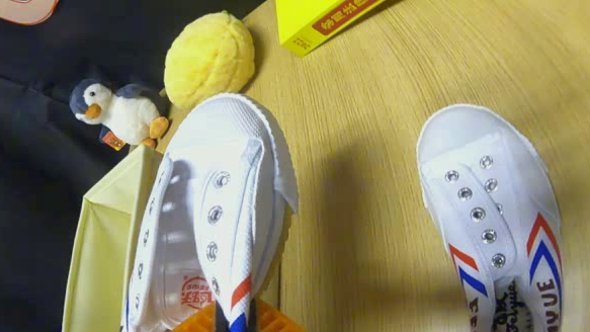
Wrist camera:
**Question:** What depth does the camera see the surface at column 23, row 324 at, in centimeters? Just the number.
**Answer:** 67.9

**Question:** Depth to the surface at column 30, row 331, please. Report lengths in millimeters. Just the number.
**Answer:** 687

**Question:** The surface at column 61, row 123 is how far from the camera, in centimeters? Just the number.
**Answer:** 90.0

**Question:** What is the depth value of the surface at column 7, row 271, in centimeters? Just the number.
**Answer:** 71.5

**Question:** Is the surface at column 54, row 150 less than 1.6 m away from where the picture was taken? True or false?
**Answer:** true

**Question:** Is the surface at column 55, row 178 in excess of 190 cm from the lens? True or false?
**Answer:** false

